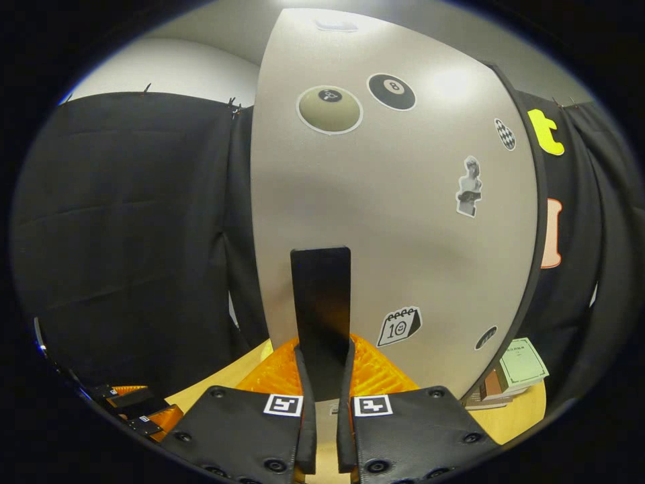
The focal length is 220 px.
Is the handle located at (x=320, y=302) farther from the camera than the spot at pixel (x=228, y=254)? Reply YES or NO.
NO.
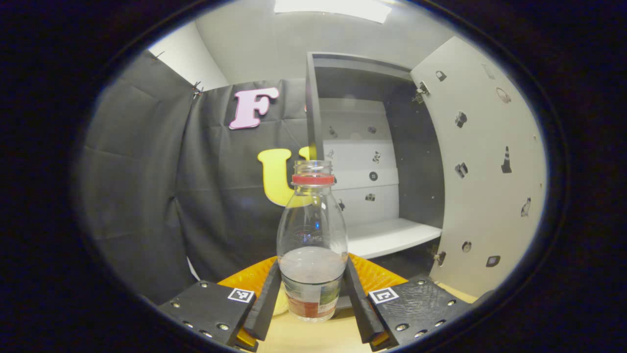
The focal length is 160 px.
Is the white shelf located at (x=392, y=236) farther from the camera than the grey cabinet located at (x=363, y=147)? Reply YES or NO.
NO.
